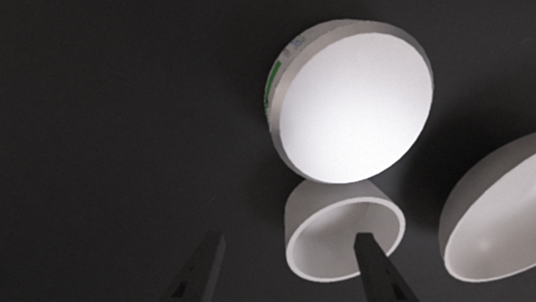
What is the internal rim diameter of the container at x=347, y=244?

7.7cm.

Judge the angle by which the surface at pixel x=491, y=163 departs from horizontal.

52°.

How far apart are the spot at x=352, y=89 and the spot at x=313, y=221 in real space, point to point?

12.5cm.

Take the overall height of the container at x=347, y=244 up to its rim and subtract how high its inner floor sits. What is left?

3.3cm.

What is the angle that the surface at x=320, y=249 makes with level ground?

81°.

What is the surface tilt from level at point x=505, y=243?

47°.

